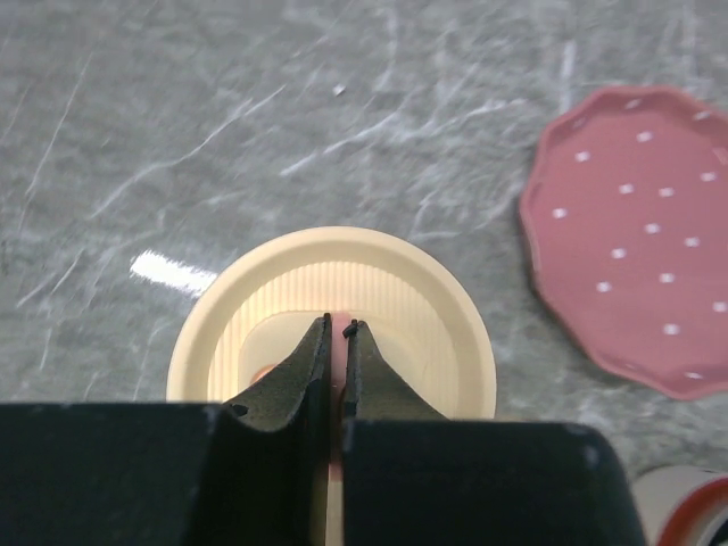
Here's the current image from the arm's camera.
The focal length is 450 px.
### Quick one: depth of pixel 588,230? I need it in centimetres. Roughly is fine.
27 centimetres

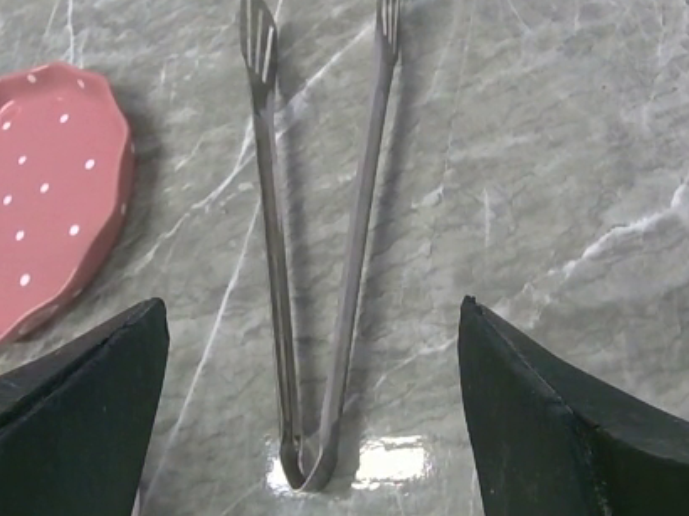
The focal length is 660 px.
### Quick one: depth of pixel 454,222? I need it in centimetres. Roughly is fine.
31 centimetres

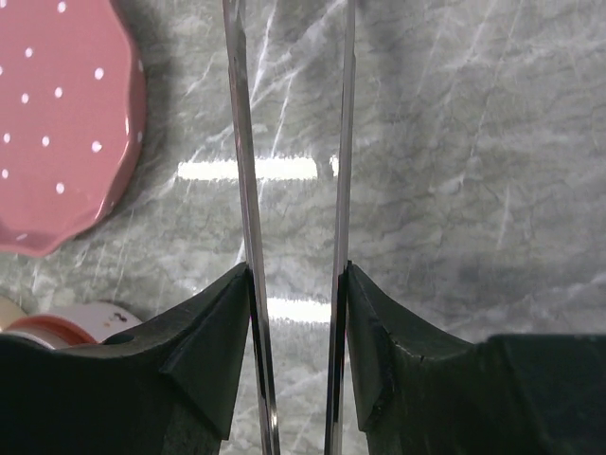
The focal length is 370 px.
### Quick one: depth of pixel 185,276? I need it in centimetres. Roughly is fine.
23 centimetres

